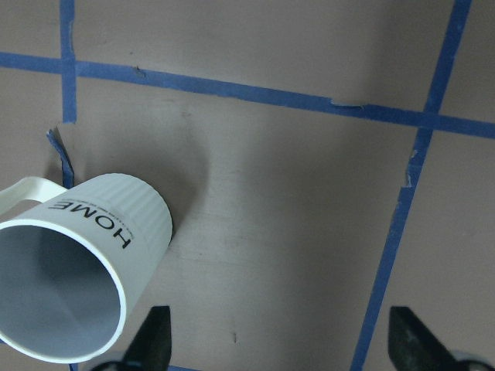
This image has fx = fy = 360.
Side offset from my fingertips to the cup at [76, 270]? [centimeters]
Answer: 13.5 cm to the left.
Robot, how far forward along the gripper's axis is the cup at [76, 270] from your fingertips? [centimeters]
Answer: 9.1 cm.
